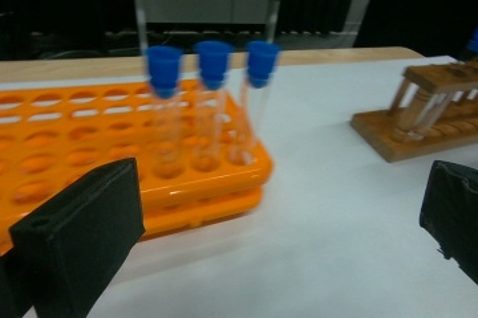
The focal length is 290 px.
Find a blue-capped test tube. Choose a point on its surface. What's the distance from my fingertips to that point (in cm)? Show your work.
Where the fingertips would meet: at (278, 178), depth ≈ 11.4 cm
Blue-capped test tube: at (165, 56), depth ≈ 12.4 cm
Forward = object depth - fingertip depth = 12.4 - 11.4 = 1.0 cm
Right of the fingertips ≈ -4.8 cm
Down from the fingertips ≈ -5.2 cm
Straight-line distance = √(forward² + right² + down²) = √(1.0² + (-4.8)² + (-5.2)²) = 7.1 cm
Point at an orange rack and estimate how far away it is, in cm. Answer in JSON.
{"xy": [53, 131], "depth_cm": 18.0}
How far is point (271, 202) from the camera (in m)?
0.226
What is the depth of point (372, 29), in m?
1.369
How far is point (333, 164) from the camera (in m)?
0.270
